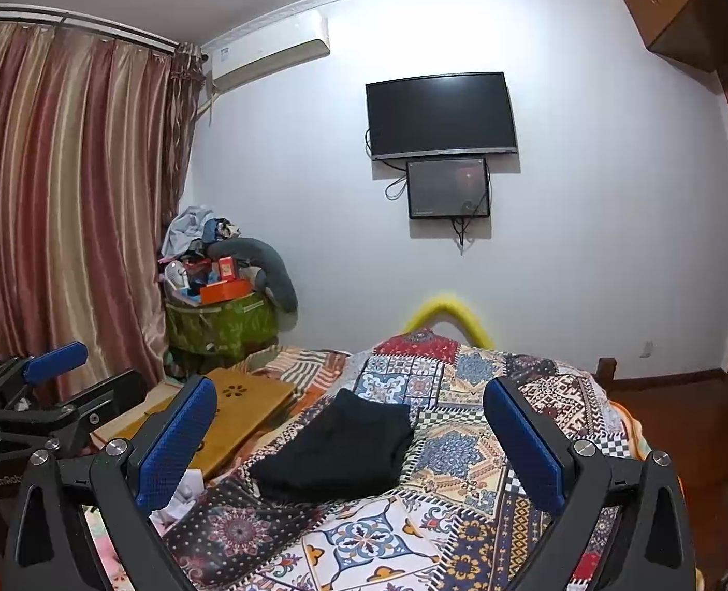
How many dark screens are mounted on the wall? There are two dark screens on the wall, one above the other.
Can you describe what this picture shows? It shows a bedroom with a folded black cloth lying on a colourful patterned bed cover, seen between the blue-padded fingers of a gripper.
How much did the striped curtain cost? I can't tell what the curtain cost from a photo.
Guess how far the spot at (442, 87) is from the lens. (Unit: centimetres) 131 cm.
What is the distance between the camera and the wooden lap desk at (239, 414) in centimetres? 76 cm.
